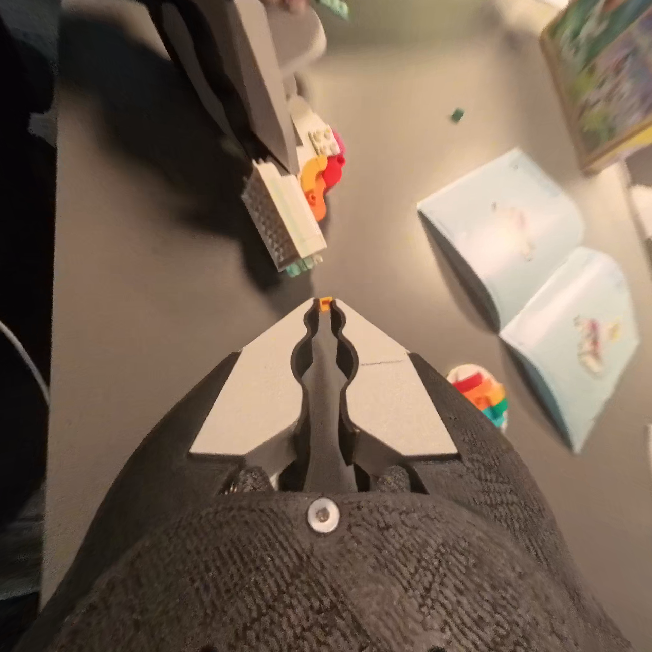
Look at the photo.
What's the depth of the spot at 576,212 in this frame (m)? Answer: The spot at 576,212 has a depth from the camera of 0.285 metres.
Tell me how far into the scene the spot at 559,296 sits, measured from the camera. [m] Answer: The spot at 559,296 lies at roughly 0.257 metres from the camera.
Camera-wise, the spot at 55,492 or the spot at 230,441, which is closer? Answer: Between the spot at 55,492 and the spot at 230,441, the one that comes first in depth is the spot at 230,441.
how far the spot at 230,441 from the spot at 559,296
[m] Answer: The 3D distance between the spot at 230,441 and the spot at 559,296 comes to 0.313 metres.
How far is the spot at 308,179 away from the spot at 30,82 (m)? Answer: The distance of the spot at 308,179 from the spot at 30,82 is about 0.173 metres.
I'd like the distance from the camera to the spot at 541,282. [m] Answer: The camera sees the spot at 541,282 at a depth of 0.254 metres.
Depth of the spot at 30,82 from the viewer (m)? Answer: The distance from the camera to the spot at 30,82 is 0.160 metres.
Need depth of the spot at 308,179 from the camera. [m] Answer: As far as I can tell, the spot at 308,179 is 0.154 metres from the camera.
